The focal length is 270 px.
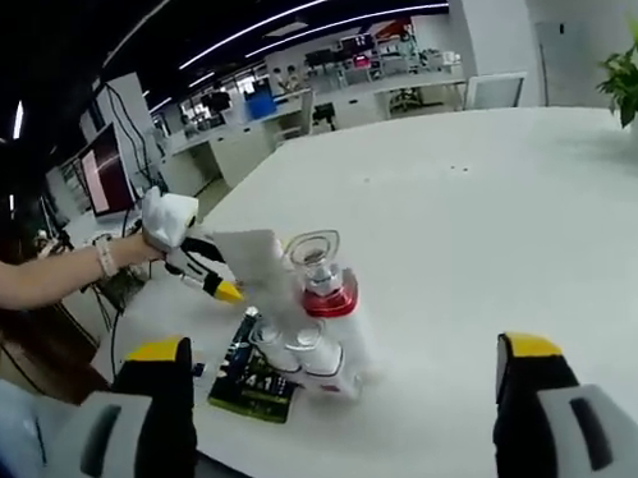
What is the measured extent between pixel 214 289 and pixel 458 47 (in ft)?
10.012

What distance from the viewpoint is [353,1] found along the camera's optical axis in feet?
12.332

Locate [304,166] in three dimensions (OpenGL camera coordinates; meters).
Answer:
(-0.046, 0.227, -0.829)

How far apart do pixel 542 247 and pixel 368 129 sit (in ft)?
2.770

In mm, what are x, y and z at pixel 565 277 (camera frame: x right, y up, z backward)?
(305, -57, -230)

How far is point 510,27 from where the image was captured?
139.0 cm

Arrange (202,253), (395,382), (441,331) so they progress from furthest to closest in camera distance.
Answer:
(202,253)
(441,331)
(395,382)

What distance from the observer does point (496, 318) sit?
24.1cm

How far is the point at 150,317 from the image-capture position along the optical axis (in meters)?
0.441

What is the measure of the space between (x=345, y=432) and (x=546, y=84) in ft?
11.627

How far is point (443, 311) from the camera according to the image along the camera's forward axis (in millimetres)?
280

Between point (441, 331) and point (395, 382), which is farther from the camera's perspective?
point (441, 331)

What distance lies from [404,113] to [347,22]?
8.365 feet

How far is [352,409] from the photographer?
225 millimetres

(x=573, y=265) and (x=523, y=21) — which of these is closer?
(x=573, y=265)

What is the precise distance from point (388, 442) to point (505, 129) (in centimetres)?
85.2

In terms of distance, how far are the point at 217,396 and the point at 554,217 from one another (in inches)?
21.57

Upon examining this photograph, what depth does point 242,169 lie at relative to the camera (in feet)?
9.551

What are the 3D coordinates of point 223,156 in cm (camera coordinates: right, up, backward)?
(-112.9, 93.4, -289.6)

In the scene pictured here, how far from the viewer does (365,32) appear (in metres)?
4.178

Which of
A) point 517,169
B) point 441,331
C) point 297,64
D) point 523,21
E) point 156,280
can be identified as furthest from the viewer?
point 297,64

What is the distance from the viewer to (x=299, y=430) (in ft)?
0.723

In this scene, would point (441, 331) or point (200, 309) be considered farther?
point (200, 309)
